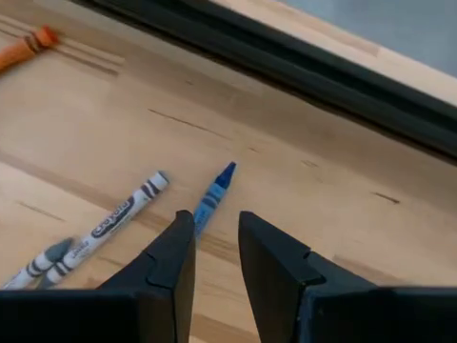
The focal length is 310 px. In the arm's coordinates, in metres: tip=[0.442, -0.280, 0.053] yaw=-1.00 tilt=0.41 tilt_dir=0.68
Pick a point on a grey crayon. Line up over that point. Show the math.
Grey crayon: pixel (114, 221)
Going straight down, the gripper lands at: (216, 211)
Error right in the picture: about -0.052 m
Error up in the picture: about -0.006 m
Picture right, in the arm's axes = (cos(yaw), sin(yaw)) = (cos(-1.00), sin(-1.00)) = (0.540, -0.841)
Picture up, in the arm's axes = (-sin(yaw), cos(yaw)) = (0.841, 0.540)
Move = error right * picture right + error up * picture up = -0.052 * (0.540, -0.841) + (-0.006) * (0.841, 0.540) = (-0.033, 0.040) m
New position = tip + move = (0.442, -0.280) + (-0.033, 0.040) = (0.409, -0.240) m
Length of the move = sqrt((-0.033)^2 + 0.040^2) = 0.052 m
Lined up to begin with (within 0.02 m)? 0.052 >= 0.02, so no
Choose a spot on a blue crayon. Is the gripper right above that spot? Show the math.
Blue crayon: pixel (213, 194)
Going straight down, the gripper lands at: (216, 211)
Error right in the picture: about -0.002 m
Error up in the picture: about 0.008 m
Picture right, in the arm's axes = (cos(yaw), sin(yaw)) = (cos(-1.00), sin(-1.00)) = (0.540, -0.841)
Picture up, in the arm's axes = (-sin(yaw), cos(yaw)) = (0.841, 0.540)
Move = error right * picture right + error up * picture up = -0.002 * (0.540, -0.841) + 0.008 * (0.841, 0.540) = (0.006, 0.006) m
New position = tip + move = (0.442, -0.280) + (0.006, 0.006) = (0.448, -0.274) m
Length of the move = sqrt(0.006^2 + 0.006^2) = 0.008 m
Lined up (within 0.02 m)? 0.008 < 0.02, so yes
